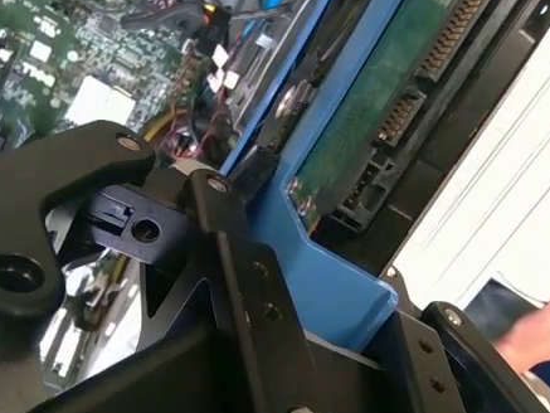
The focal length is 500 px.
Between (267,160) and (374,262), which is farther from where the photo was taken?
(267,160)

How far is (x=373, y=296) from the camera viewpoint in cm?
11.3

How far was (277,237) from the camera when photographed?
0.122 meters

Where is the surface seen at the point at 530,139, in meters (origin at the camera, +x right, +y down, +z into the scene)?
(0.277, -0.073, 0.537)

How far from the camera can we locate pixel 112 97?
0.430 meters

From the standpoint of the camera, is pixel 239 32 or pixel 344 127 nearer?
pixel 344 127

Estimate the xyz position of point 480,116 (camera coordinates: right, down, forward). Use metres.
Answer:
(0.046, -0.020, 0.112)

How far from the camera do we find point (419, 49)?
11.7 centimetres

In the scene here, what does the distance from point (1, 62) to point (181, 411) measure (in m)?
0.429

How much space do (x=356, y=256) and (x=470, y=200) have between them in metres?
0.487

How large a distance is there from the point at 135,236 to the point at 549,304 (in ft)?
2.745

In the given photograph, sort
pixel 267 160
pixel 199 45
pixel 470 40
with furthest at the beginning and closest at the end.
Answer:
pixel 199 45, pixel 267 160, pixel 470 40

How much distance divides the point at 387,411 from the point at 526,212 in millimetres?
564

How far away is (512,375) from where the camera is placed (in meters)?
0.108

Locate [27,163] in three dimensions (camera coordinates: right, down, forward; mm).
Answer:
(-44, -8, 89)

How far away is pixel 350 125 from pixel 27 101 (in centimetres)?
38.4

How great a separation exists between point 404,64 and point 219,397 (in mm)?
87

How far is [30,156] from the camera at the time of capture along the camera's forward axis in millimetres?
91

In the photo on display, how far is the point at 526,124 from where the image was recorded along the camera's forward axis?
20.81 inches

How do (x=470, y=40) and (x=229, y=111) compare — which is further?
(x=229, y=111)

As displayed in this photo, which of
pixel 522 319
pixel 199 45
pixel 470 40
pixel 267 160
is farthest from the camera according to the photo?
pixel 522 319

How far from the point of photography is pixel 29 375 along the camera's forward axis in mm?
67

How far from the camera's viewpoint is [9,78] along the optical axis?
16.38 inches
